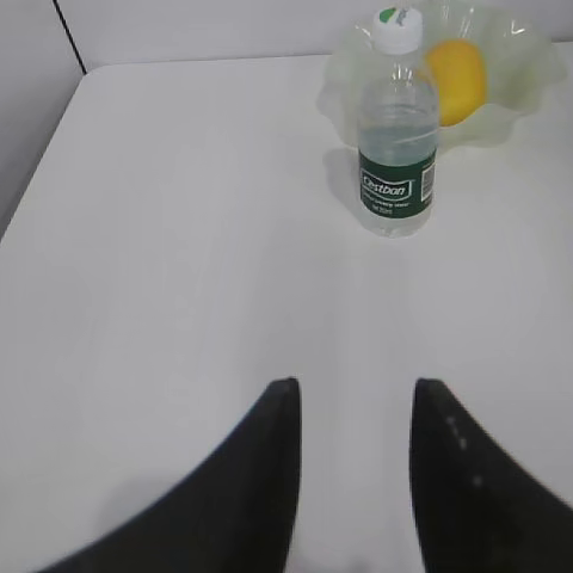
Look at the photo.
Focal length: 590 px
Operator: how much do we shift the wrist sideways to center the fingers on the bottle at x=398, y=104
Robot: right by 3.4 centimeters
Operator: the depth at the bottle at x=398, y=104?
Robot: 39.3 centimeters
